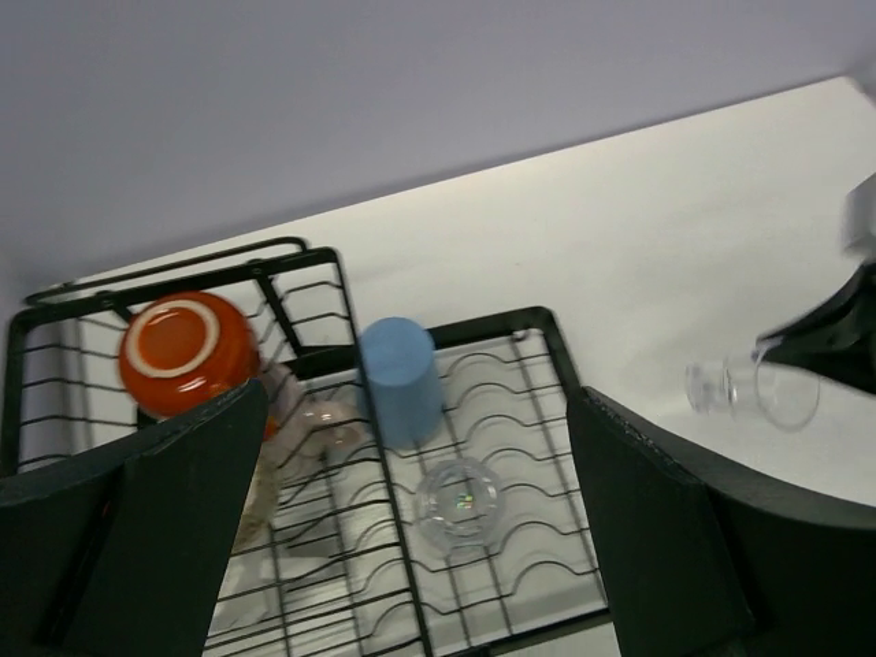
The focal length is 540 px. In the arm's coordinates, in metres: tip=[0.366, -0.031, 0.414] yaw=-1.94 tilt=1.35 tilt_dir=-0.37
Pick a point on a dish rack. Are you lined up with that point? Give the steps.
Dish rack: at (351, 582)
Going straight down, the gripper lands at: (416, 538)
Gap right in the image ≈ -0.057 m
Gap up in the image ≈ -0.038 m
Image right, in the arm's axes = (cos(yaw), sin(yaw)) = (cos(-1.94), sin(-1.94)) = (-0.361, -0.933)
Image up, in the arm's axes = (-sin(yaw), cos(yaw)) = (0.933, -0.361)
Move = gap right × image right + gap up × image up = -0.057 × (-0.361, -0.933) + (-0.038) × (0.933, -0.361) = (-0.015, 0.067) m
Target = tip + move = (0.366, -0.031) + (-0.015, 0.067) = (0.351, 0.036) m
Distance to move = √((-0.015)² + 0.067²) = 0.069 m
Lined up (within 0.02 m)? 0.069 ≥ 0.02, so no
